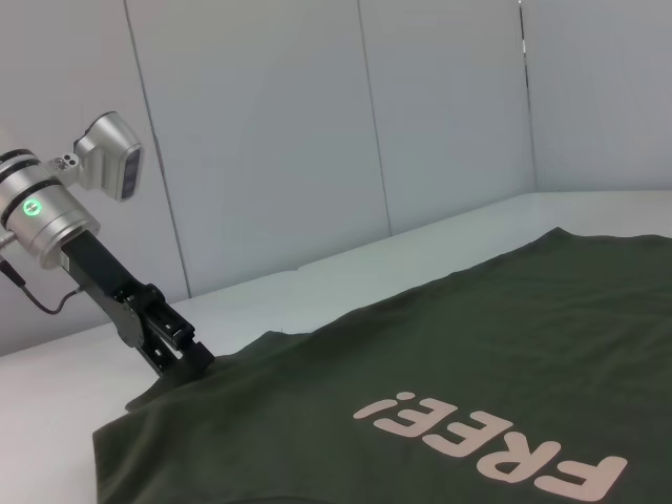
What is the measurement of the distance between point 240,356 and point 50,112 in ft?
1.431

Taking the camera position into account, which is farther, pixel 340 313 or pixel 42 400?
pixel 340 313

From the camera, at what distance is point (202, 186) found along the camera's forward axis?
0.923 metres

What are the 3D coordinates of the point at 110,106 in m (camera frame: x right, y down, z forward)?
(-0.305, -0.195, 0.846)

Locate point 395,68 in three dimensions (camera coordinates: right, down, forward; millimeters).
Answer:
(93, -324, 1114)

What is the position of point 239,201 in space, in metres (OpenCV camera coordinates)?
(-0.154, -0.081, 0.959)

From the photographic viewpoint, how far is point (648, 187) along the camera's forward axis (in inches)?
44.23

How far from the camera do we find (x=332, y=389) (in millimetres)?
501

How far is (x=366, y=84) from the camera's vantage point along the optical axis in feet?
3.551

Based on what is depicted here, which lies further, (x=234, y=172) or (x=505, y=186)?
(x=505, y=186)

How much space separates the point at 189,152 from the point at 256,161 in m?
0.107

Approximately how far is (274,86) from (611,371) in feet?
2.281

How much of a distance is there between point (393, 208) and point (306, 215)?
0.184 meters

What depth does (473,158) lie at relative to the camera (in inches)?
48.44

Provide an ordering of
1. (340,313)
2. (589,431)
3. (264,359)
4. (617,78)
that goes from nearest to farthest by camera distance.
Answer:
(589,431)
(264,359)
(340,313)
(617,78)

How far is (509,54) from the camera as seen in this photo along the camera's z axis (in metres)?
1.257

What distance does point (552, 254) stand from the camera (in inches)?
31.51

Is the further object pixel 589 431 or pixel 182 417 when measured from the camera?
pixel 182 417

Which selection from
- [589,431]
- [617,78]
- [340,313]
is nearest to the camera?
[589,431]

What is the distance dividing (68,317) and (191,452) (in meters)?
0.476

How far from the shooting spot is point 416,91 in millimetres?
1144

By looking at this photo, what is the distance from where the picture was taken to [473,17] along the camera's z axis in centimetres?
120.3

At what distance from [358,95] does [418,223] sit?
0.257m
